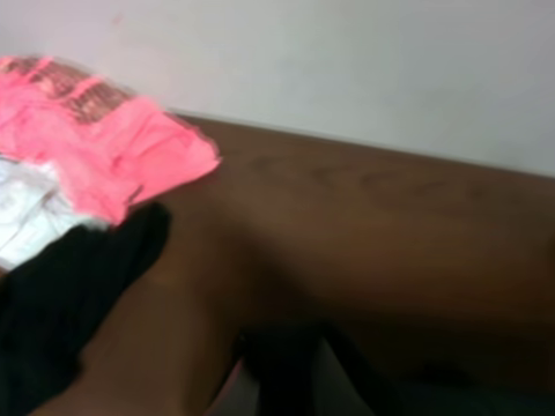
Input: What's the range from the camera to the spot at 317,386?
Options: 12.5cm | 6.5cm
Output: 6.5cm
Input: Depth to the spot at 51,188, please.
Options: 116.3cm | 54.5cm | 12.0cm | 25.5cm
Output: 54.5cm
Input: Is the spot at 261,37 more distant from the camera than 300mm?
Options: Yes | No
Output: Yes
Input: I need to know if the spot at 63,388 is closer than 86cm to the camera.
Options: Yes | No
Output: Yes
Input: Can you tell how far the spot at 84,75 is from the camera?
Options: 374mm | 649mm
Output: 649mm
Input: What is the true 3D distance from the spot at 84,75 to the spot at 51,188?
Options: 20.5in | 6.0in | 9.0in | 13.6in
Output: 9.0in
